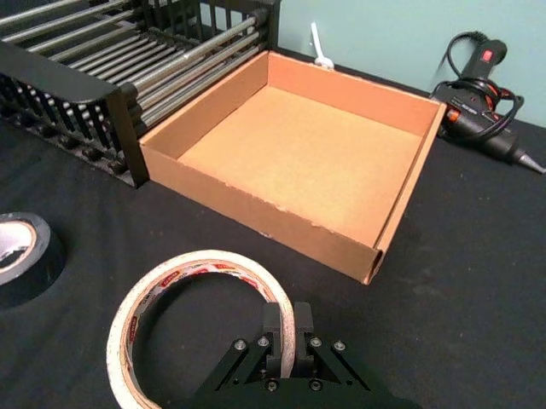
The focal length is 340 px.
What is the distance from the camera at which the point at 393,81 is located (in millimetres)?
421

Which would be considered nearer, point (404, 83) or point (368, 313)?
point (368, 313)

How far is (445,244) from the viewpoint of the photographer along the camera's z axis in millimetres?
251

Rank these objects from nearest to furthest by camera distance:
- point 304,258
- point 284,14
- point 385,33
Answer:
point 304,258 → point 385,33 → point 284,14

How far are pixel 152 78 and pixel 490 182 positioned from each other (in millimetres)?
300

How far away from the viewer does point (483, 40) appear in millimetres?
345

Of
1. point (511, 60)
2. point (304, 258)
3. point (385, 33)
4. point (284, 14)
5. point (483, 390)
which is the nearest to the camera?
point (483, 390)

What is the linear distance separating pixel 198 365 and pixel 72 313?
3.40 inches

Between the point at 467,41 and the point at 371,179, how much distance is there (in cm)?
21.0

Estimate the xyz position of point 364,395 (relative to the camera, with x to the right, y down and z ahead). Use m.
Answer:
(0.031, 0.064, 0.114)

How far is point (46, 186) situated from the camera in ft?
0.911

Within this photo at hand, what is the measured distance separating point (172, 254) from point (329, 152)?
17.0 cm

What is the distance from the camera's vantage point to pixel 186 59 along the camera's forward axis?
27.6 centimetres

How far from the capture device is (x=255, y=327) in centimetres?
20.4

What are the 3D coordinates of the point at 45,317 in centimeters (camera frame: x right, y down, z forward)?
(-14.0, 6.6, 20.4)

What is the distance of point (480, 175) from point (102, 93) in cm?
31.5

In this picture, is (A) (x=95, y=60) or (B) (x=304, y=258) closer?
(B) (x=304, y=258)

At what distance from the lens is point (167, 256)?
0.773 ft

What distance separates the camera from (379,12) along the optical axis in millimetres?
387

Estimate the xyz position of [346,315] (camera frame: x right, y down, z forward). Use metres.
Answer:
(0.045, 0.067, 0.211)

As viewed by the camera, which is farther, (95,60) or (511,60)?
(95,60)

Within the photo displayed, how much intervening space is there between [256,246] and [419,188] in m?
0.153

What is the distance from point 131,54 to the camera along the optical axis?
0.416 metres
